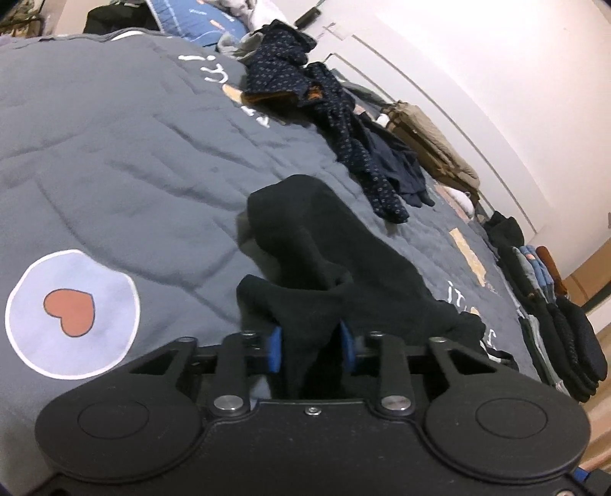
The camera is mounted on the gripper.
Q1. Find the distance between the point at (277, 310) and the camera. Report lengths in cm.
A1. Looks like 15 centimeters.

Q2. What depth does the camera see the point at (456, 190) at? Report lengths in cm.
A2. It's roughly 131 centimeters from the lens.

Q3. Quick one: depth of the point at (267, 261)? Report lengths in cm.
A3. About 21 centimeters from the camera.

